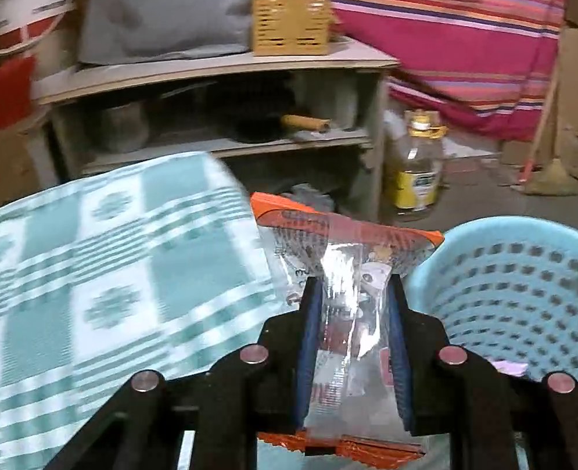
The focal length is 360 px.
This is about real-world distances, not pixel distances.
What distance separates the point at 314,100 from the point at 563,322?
735mm

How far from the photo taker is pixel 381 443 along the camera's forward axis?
88mm

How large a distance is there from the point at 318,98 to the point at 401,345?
32.39 inches

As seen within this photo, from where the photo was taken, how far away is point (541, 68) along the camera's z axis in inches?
43.39

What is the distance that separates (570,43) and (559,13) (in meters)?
0.161

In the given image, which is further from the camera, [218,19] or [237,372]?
[218,19]

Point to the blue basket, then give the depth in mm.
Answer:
(555,294), 296 mm

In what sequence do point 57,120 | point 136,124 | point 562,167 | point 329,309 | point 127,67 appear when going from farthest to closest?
1. point 562,167
2. point 136,124
3. point 127,67
4. point 57,120
5. point 329,309

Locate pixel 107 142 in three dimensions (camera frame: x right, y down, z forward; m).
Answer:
(-0.455, -0.211, 0.780)

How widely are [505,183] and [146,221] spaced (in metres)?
1.414

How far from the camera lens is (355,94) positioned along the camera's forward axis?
2.481 ft

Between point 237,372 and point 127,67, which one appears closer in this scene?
point 237,372

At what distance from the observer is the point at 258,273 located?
0.282 meters

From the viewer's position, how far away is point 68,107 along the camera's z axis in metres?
0.658

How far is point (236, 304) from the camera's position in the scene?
260mm

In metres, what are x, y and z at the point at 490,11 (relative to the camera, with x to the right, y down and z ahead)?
(0.674, -0.773, 0.920)

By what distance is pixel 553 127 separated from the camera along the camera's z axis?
1.189 meters

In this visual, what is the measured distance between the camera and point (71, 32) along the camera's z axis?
0.722 meters

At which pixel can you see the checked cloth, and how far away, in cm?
(90, 271), 29.6 cm

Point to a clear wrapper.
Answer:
[352,271]
